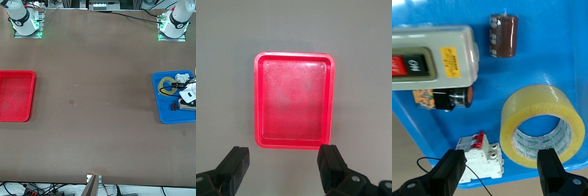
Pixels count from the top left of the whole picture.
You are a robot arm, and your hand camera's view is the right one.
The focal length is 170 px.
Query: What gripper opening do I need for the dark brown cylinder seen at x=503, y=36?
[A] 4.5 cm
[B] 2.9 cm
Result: [B] 2.9 cm
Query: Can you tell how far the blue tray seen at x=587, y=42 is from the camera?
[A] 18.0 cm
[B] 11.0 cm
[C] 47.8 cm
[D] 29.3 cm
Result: [A] 18.0 cm
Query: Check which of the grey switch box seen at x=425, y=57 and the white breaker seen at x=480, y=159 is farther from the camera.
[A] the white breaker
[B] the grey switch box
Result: [A] the white breaker
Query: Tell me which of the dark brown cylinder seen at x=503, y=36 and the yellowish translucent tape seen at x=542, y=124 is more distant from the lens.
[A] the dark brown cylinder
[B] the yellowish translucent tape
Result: [B] the yellowish translucent tape
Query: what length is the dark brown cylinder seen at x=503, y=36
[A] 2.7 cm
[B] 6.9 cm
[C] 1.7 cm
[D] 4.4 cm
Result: [D] 4.4 cm
